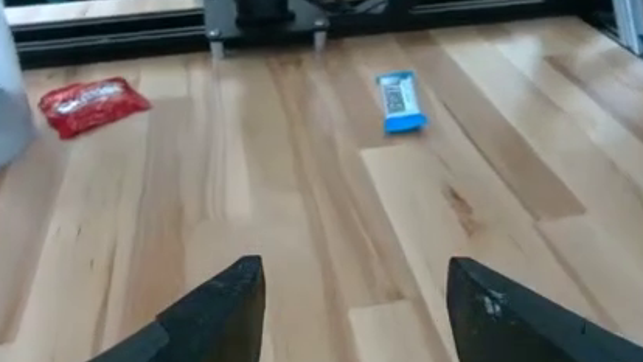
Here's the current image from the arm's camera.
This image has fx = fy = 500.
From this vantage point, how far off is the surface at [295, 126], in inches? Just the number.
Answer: 16.5
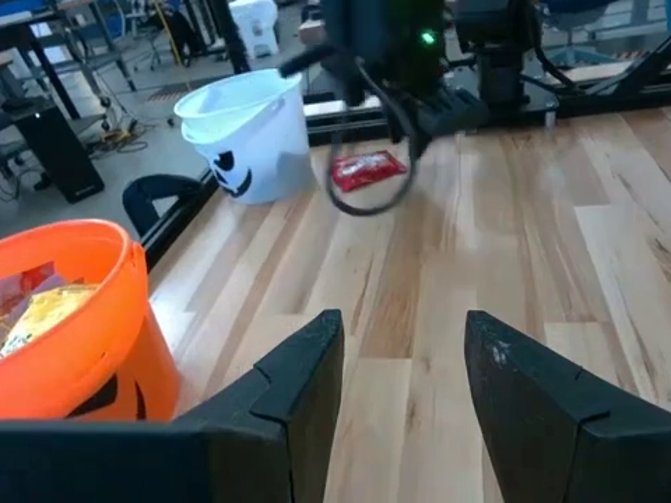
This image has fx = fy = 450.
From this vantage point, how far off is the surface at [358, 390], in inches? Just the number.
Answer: 11.5
